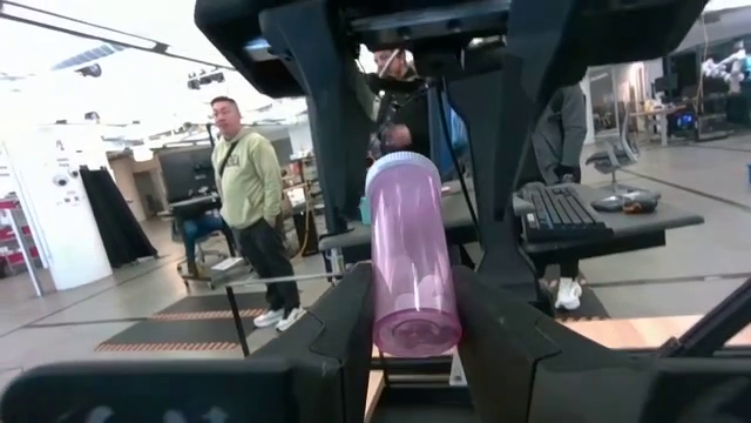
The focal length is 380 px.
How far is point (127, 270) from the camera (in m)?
5.266
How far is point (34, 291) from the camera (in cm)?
497.7
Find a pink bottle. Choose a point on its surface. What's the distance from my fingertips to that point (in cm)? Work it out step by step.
Where the fingertips would meet: pixel (414, 281), depth ≈ 11.0 cm
Pink bottle: pixel (410, 254), depth ≈ 10.2 cm
Ahead = object depth - fingertip depth = 10.2 - 11.0 = -0.8 cm
Right of the fingertips ≈ -0.2 cm
Down from the fingertips ≈ -0.9 cm
Straight-line distance = √(ahead² + right² + down²) = √((-0.8)² + (-0.2)² + (-0.9)²) = 1.2 cm
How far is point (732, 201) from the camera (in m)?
3.336
